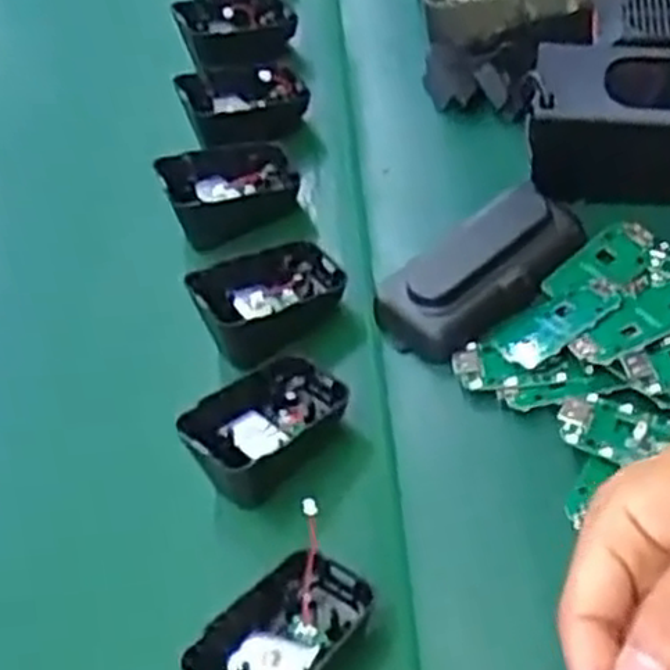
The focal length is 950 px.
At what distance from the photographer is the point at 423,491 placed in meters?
0.418

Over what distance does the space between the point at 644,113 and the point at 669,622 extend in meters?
0.271

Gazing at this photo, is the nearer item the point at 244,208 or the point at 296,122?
the point at 244,208

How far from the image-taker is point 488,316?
0.439 meters

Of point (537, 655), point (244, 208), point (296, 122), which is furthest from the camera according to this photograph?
point (296, 122)

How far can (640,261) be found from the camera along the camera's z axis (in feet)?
1.480

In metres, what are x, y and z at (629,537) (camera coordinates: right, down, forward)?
(0.088, 0.061, 0.273)

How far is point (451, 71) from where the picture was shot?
0.541m

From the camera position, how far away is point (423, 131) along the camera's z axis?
558 millimetres

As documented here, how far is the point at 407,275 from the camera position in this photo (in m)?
0.453

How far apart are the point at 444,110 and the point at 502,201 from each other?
9.9 centimetres

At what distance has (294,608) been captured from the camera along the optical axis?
0.383 metres

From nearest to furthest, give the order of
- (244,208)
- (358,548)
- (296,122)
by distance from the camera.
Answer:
(358,548)
(244,208)
(296,122)

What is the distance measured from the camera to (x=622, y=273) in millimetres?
449

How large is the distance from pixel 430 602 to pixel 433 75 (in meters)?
0.301

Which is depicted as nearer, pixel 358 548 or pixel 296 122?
pixel 358 548

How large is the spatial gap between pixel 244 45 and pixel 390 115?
0.326 ft

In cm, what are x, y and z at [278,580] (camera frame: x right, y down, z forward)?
(-2.1, 9.6, 37.8)

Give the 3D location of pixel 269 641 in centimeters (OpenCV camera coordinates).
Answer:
(-2.4, 11.6, 36.6)

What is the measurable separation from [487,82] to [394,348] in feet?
0.592

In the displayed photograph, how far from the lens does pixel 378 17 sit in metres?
0.619

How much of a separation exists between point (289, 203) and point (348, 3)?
18.8 cm
